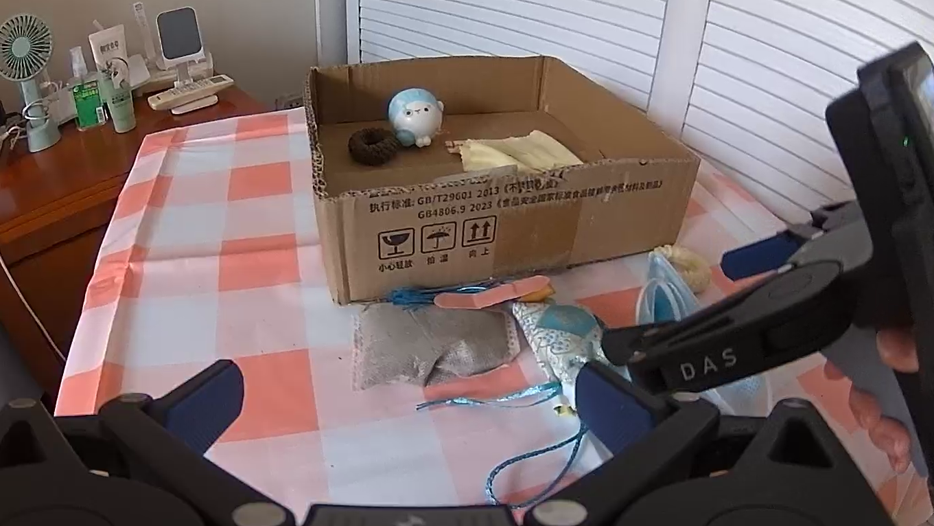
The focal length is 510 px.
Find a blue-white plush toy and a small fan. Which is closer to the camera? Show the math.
Blue-white plush toy: pixel (413, 110), depth ≈ 42.0 cm
Small fan: pixel (24, 38), depth ≈ 54.6 cm
Depths: 42.0 < 54.6
Closer: blue-white plush toy
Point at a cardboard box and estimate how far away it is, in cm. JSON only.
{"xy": [394, 224], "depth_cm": 27.4}
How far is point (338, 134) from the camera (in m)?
0.466
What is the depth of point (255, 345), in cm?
28.1
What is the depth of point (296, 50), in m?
1.056
